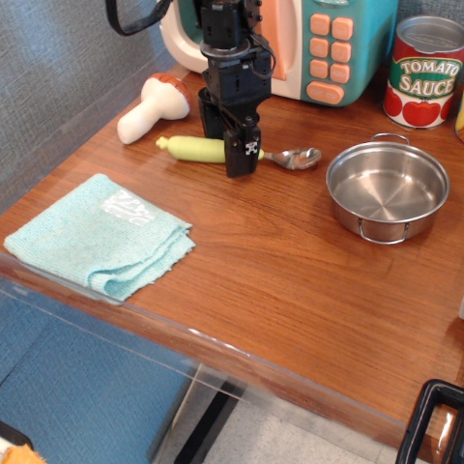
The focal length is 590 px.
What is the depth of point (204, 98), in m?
0.53
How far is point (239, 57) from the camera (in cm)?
47.0
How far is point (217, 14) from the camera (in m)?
0.45
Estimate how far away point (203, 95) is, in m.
0.53
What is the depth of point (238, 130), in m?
0.48
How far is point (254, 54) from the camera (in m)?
0.47
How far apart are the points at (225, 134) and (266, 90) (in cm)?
5.3
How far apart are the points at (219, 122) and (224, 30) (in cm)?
10.6
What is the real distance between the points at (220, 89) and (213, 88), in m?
0.02
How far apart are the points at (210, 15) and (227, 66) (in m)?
0.04
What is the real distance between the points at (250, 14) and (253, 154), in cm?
11.4
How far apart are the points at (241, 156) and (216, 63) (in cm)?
7.9
